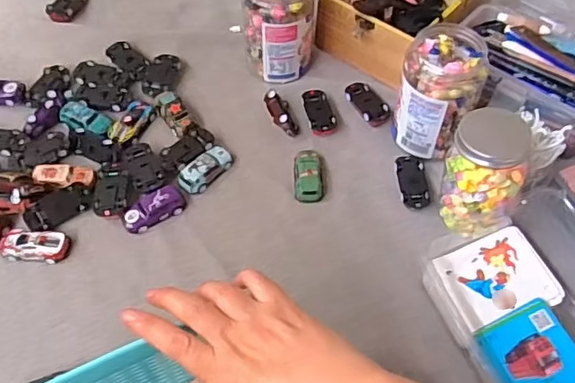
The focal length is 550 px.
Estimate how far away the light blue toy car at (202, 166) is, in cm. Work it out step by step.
Opposite edges: (182, 189), (226, 149)
Real size ~ 6.4 cm
Size in pixels = sqrt((226 - 182)**2 + (189 - 149)**2) = 59 px
Depth = focal length * real size / size in pixels = 550 * 6.4 / 59 = 59.7 cm
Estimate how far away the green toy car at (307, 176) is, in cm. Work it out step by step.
Opposite edges: (309, 149), (309, 203)
Real size ~ 5.8 cm
Size in pixels = 203 - 149 = 54 px
Depth = focal length * real size / size in pixels = 550 * 5.8 / 54 = 59.1 cm
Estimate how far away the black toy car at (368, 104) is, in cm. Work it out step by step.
Opposite edges: (352, 83), (385, 123)
Real size ~ 6.2 cm
Size in pixels = sqrt((385 - 352)**2 + (123 - 83)**2) = 52 px
Depth = focal length * real size / size in pixels = 550 * 6.2 / 52 = 65.6 cm
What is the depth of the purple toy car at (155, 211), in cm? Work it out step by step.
Opposite edges: (123, 224), (184, 193)
Real size ~ 7.0 cm
Size in pixels = sqrt((184 - 123)**2 + (224 - 193)**2) = 68 px
Depth = focal length * real size / size in pixels = 550 * 7.0 / 68 = 56.6 cm
